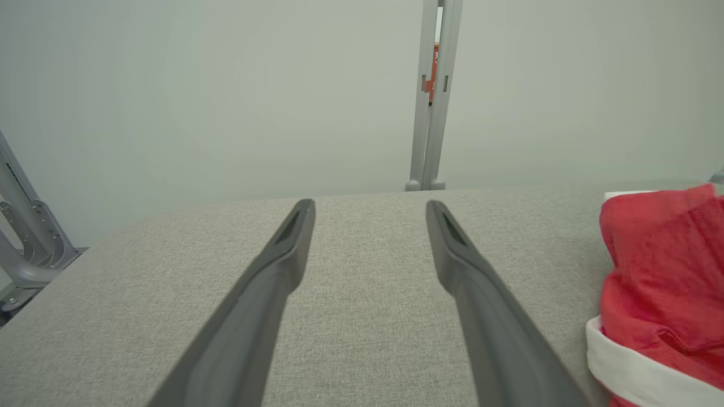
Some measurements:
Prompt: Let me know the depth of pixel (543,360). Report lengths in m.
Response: Approx. 0.052 m.

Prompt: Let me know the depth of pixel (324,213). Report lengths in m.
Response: Approx. 0.367 m.

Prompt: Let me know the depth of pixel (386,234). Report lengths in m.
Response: Approx. 0.319 m.

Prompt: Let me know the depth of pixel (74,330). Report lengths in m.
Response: Approx. 0.221 m.

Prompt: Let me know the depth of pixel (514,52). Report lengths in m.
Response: Approx. 0.601 m.

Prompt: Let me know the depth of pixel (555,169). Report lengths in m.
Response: Approx. 0.758 m.

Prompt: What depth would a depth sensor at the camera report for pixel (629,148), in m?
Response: Approx. 0.744 m.

